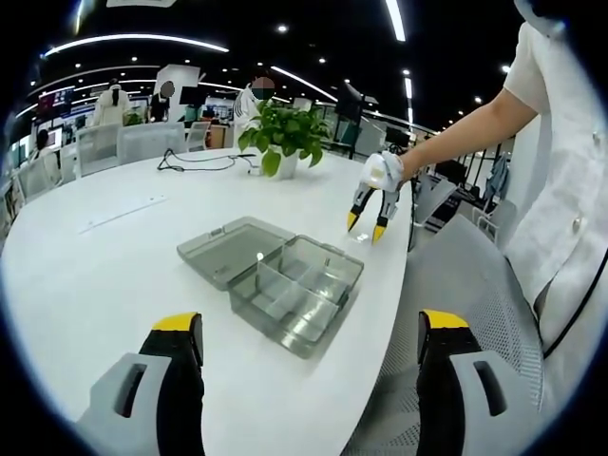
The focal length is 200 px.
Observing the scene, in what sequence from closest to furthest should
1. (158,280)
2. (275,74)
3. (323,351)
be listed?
1. (323,351)
2. (158,280)
3. (275,74)

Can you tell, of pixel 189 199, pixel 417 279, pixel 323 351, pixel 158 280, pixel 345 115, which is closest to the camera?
pixel 323 351

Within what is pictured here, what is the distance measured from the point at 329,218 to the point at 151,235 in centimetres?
41.4

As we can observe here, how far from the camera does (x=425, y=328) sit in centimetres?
8.3

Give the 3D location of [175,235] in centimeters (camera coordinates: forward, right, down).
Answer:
(31.5, -24.9, 1.5)

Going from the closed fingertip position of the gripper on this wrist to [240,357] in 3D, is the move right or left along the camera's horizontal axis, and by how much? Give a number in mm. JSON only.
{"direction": "left", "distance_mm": 74}

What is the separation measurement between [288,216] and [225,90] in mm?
5781

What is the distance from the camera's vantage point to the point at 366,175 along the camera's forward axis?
0.350m

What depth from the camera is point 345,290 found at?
0.230 metres

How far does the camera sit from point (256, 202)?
51.1 cm

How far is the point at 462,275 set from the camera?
0.226 m

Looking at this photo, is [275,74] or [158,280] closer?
[158,280]

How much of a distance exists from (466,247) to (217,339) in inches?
14.97

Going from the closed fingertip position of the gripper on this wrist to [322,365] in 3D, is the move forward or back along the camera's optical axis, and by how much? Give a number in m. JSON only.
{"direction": "forward", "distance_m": 0.063}

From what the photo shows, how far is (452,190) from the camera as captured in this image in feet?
3.348

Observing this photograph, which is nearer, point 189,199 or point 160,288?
point 160,288

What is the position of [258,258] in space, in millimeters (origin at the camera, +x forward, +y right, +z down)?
(278, -71, 46)

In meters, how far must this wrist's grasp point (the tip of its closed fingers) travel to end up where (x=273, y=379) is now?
0.107

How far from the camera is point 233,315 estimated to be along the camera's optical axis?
212 millimetres

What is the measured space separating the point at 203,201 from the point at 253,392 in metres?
0.442

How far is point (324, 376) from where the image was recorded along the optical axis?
166 mm

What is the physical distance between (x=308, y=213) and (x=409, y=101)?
5510 mm

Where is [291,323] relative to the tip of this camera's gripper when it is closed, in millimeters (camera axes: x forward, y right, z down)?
(104, -24, 57)

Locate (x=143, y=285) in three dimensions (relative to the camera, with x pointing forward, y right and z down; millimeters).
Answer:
(199, -229, 82)

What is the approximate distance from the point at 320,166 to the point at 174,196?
85.1cm

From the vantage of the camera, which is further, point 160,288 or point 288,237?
point 288,237

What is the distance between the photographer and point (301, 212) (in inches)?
20.24
